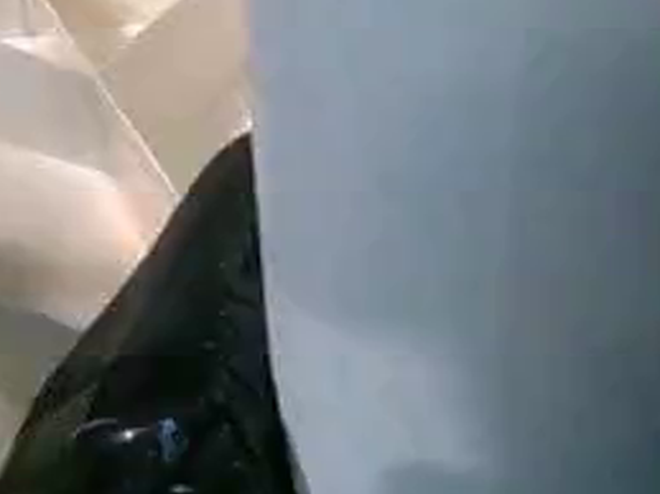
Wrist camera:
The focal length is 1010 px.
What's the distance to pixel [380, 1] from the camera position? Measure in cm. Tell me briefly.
4.9 centimeters or so.
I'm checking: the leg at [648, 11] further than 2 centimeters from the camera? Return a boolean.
True
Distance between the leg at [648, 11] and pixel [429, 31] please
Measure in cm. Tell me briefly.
Around 1.0 centimeters.
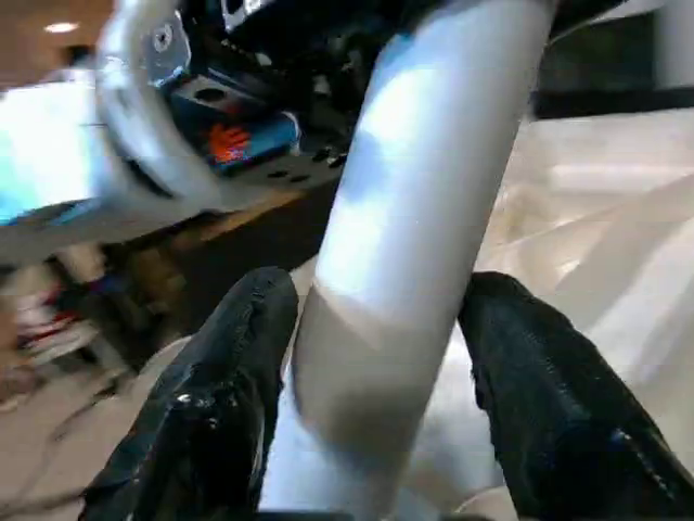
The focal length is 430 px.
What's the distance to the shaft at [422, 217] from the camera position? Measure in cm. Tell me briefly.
9.0 centimeters or so.
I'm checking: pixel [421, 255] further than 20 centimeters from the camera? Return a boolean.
False
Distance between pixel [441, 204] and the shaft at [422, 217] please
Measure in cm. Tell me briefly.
Around 0.5 centimeters.
